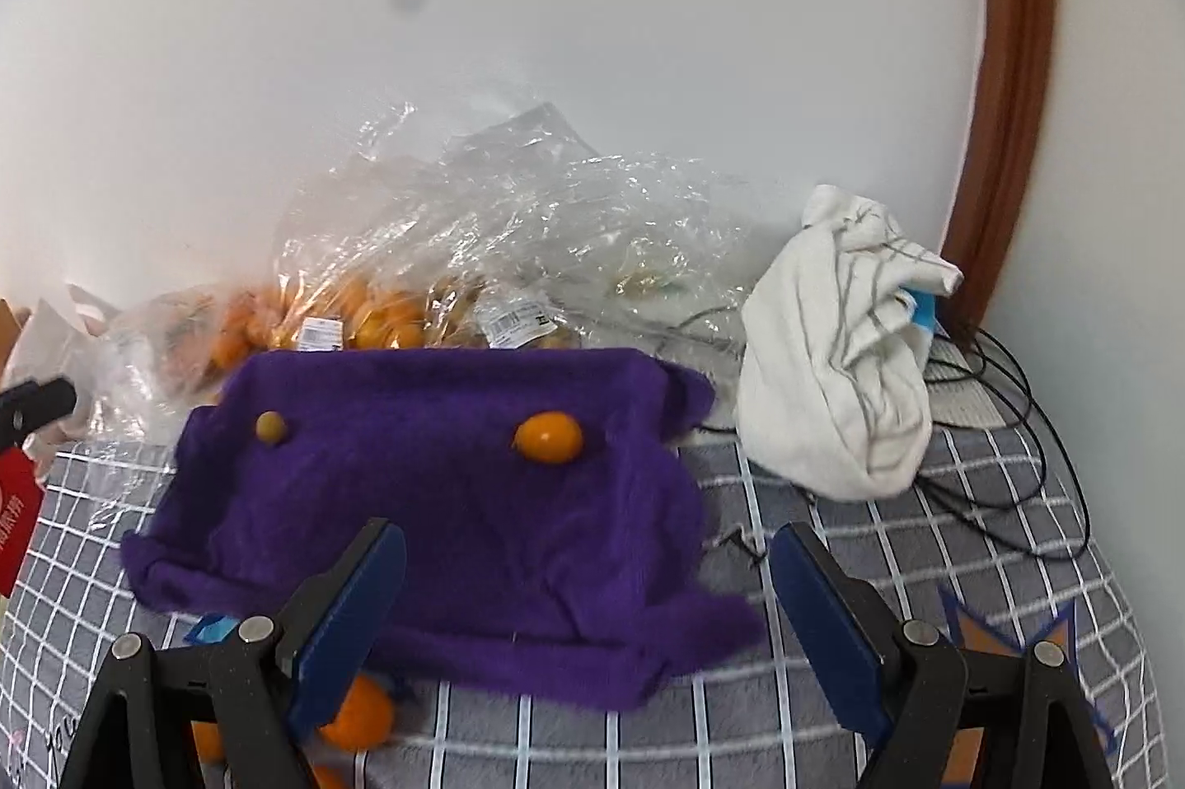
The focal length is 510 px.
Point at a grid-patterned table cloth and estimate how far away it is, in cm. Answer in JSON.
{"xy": [717, 788], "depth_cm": 17.6}
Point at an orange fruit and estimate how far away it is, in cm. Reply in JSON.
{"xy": [552, 436], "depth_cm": 30.4}
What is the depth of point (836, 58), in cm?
33.7
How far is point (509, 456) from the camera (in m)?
0.324
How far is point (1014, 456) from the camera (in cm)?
28.9
